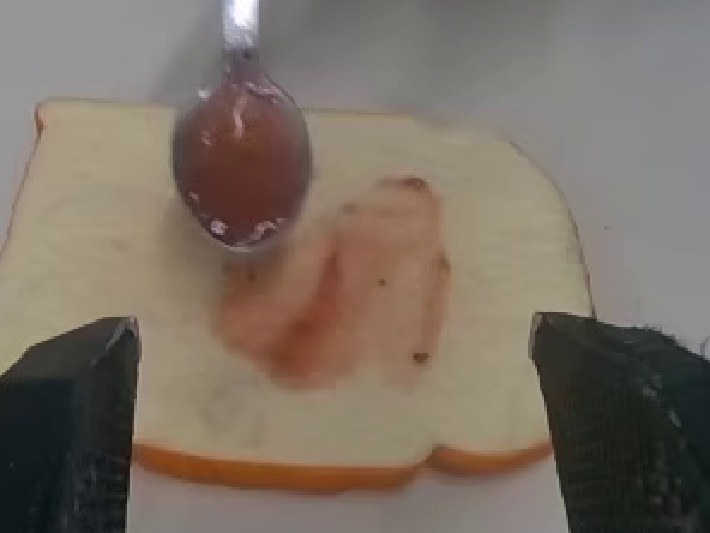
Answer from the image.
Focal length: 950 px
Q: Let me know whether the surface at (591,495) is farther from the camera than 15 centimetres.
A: No
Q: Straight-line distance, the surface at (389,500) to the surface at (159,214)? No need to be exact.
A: Approx. 9 centimetres
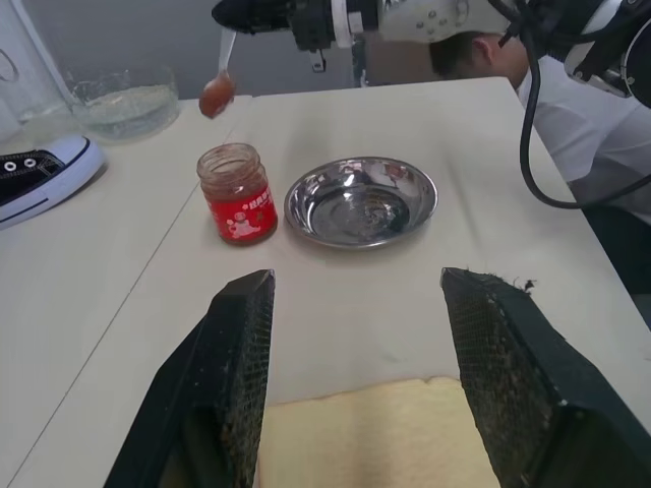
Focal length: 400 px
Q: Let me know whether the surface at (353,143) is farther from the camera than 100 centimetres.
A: No
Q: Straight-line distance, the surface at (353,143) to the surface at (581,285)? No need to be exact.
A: Approx. 30 centimetres
